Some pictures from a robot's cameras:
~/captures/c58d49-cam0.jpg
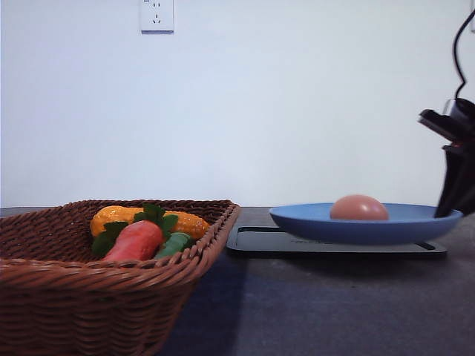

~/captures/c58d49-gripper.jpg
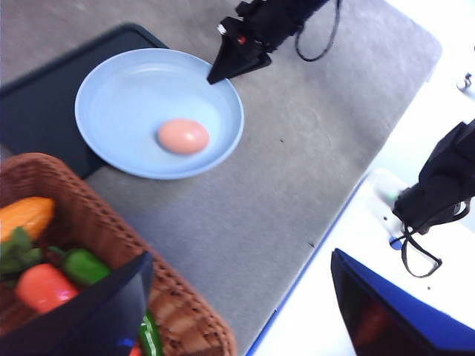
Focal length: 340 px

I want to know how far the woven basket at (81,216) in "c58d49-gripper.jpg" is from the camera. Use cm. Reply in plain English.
Judging by eye, the woven basket at (81,216) in "c58d49-gripper.jpg" is 34.9 cm from the camera.

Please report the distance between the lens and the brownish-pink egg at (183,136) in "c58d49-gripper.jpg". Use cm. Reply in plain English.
In camera coordinates, the brownish-pink egg at (183,136) in "c58d49-gripper.jpg" has a depth of 43.7 cm.

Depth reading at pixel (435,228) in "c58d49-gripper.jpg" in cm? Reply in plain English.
Seen from the camera, pixel (435,228) in "c58d49-gripper.jpg" lies at a depth of 50.9 cm.

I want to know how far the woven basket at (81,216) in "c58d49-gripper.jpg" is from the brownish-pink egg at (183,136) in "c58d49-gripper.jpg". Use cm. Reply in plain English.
Measured point to point, the woven basket at (81,216) in "c58d49-gripper.jpg" and the brownish-pink egg at (183,136) in "c58d49-gripper.jpg" are 15.5 cm apart.

